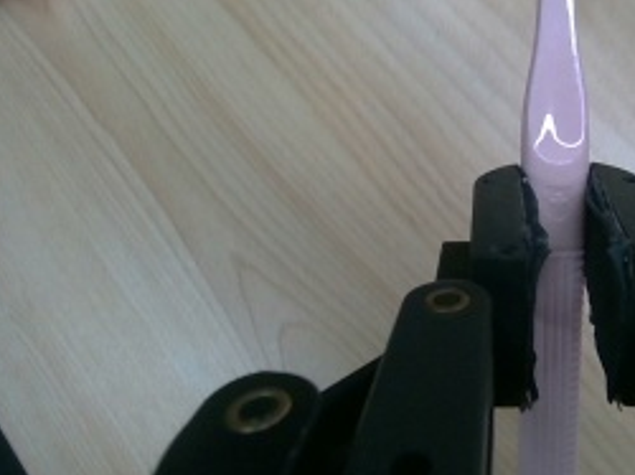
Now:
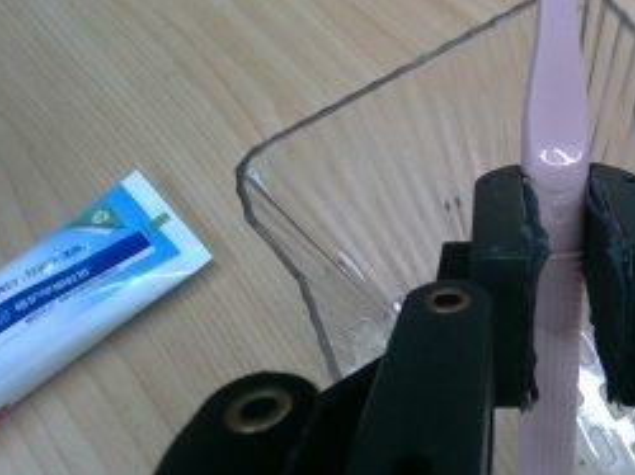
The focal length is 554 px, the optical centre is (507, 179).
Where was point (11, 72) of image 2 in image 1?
out of view
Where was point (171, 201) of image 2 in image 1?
out of view
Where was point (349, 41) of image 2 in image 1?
out of view
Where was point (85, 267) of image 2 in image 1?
out of view
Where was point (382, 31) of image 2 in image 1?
out of view
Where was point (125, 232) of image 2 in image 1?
out of view
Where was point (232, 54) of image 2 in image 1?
out of view
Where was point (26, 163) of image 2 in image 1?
out of view
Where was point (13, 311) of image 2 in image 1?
out of view
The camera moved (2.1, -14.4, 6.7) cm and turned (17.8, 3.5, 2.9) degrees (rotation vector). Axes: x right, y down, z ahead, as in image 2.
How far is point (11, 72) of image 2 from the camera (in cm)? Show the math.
Match in image 1: out of view, so can't triangulate
Depth ≈ 27.8 cm
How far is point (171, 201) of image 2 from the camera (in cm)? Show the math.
Match in image 1: out of view, so can't triangulate
Depth ≈ 23.7 cm
